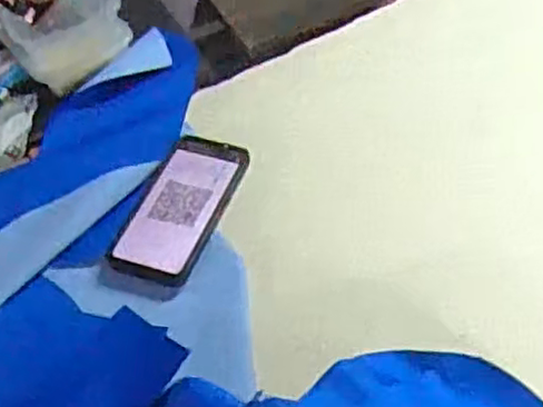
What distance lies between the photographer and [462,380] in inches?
20.03

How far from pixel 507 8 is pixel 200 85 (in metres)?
0.372

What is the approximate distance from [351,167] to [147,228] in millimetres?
210

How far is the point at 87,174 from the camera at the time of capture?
0.758 m

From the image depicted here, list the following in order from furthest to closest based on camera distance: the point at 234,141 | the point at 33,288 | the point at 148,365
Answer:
the point at 234,141 → the point at 33,288 → the point at 148,365

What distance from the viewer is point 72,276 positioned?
0.684 meters

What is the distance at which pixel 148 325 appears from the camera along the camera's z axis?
2.083ft

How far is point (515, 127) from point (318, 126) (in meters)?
0.205

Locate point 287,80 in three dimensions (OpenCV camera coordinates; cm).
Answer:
(1.8, -13.5, 79.7)

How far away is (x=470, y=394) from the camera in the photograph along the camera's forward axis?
50.6 centimetres

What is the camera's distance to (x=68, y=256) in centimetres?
69.9

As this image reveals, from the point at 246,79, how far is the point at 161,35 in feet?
0.355

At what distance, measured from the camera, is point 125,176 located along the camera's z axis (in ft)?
2.439

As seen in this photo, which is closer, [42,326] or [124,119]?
[42,326]

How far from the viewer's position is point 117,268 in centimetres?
68.0

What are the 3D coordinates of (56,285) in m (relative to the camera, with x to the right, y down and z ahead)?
(-0.199, 0.075, 0.681)

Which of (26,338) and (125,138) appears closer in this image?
(26,338)

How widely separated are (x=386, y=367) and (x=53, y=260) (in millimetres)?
353

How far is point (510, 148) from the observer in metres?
0.733

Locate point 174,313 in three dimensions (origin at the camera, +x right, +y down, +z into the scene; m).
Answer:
(-0.085, 0.096, 0.638)

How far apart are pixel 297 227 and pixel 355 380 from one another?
227 mm

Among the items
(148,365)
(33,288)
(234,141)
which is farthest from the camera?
(234,141)
